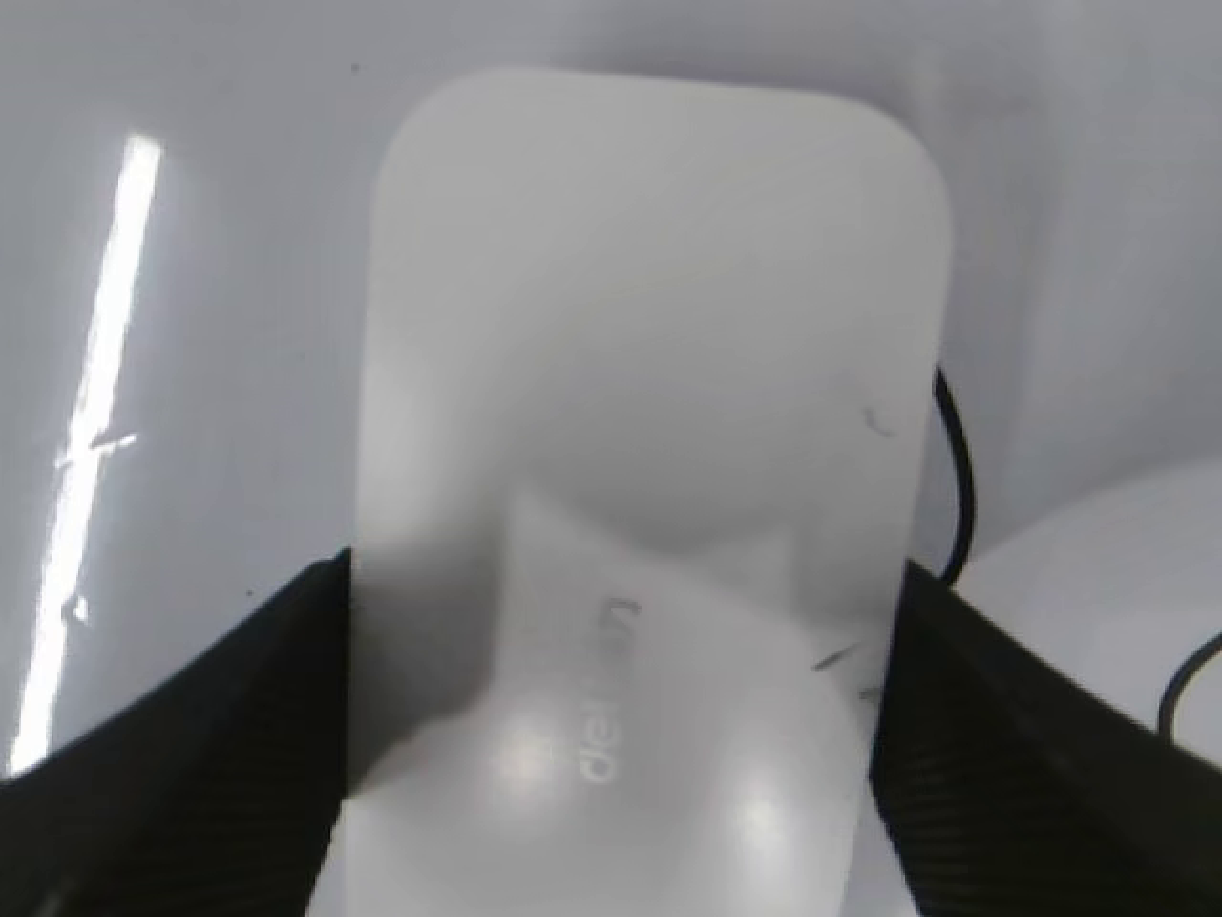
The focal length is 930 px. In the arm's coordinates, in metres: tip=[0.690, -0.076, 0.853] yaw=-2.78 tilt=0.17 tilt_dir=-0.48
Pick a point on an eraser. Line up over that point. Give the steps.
Eraser: pixel (642, 478)
Where the gripper would land: (606, 620)
Offset right in the picture ≈ 0.005 m
Offset up in the picture ≈ 0.026 m
Picture right, in the arm's axes = (cos(yaw), sin(yaw)) = (cos(-2.78), sin(-2.78)) = (-0.935, -0.354)
Picture up, in the arm's axes = (-sin(yaw), cos(yaw)) = (0.354, -0.935)
Move = offset right × picture right + offset up × picture up = 0.005 × (-0.935, -0.354) + 0.026 × (0.354, -0.935) = (0.005, -0.026) m
Goal = tip + move = (0.690, -0.076) + (0.005, -0.026) = (0.695, -0.102) m
Length of the move = √(0.005² + (-0.026)²) = 0.026 m
Lined up already (within 0.02 m)? 0.026 ≥ 0.02, so no
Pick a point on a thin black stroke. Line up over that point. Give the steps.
Thin black stroke: pixel (965, 486)
Where the gripper would land: (606, 620)
Offset right in the picture ≈ 0.048 m
Offset up in the picture ≈ 0.014 m
Picture right, in the arm's axes = (cos(yaw), sin(yaw)) = (cos(-2.78), sin(-2.78)) = (-0.935, -0.354)
Picture up, in the arm's axes = (-sin(yaw), cos(yaw)) = (0.354, -0.935)
Move = offset right × picture right + offset up × picture up = 0.048 × (-0.935, -0.354) + 0.014 × (0.354, -0.935) = (-0.040, -0.030) m
Goal = tip + move = (0.690, -0.076) + (-0.040, -0.030) = (0.650, -0.106) m
Length of the move = √((-0.040)² + (-0.030)²) = 0.050 m
Lined up already (within 0.02 m)? 0.050 ≥ 0.02, so no
